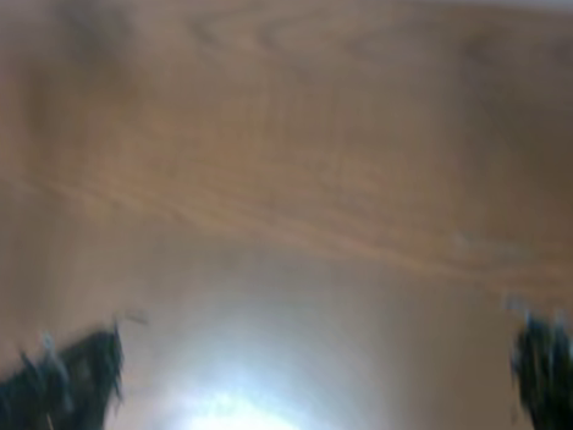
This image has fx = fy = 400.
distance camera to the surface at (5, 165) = 0.53 m
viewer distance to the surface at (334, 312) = 0.42 m
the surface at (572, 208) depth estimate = 0.40 m
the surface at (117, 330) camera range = 0.46 m
